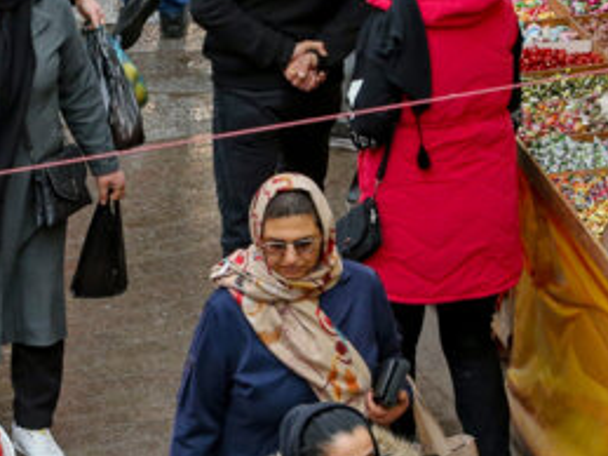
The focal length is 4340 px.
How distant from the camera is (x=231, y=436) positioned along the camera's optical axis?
1203cm

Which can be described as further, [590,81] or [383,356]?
[590,81]

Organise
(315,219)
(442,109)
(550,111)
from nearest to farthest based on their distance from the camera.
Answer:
(315,219), (442,109), (550,111)

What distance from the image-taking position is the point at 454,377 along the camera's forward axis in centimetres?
1465

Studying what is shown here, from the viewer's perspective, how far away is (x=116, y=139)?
52.5 ft

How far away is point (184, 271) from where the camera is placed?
1802 cm

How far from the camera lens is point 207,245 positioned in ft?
60.3

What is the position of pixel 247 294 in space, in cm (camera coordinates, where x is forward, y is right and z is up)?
(1177, -15, -18)

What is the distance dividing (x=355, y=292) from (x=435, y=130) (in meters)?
2.11

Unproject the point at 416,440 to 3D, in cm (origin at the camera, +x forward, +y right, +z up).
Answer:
(1257, 33, -62)

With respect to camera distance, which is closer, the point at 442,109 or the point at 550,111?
the point at 442,109

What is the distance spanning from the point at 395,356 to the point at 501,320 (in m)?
4.65

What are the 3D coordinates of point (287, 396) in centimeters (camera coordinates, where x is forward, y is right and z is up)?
(1181, -4, -46)

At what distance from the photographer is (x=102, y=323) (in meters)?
17.5

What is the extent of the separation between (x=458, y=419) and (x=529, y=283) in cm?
88

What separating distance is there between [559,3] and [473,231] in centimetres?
427

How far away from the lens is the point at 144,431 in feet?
52.8

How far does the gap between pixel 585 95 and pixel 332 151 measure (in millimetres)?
3006

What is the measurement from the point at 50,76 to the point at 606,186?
219 cm

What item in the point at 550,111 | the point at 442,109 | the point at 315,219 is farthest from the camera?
the point at 550,111

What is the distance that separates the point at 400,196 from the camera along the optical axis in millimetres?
14179

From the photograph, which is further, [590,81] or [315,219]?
[590,81]

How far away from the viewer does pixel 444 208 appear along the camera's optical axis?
14160mm
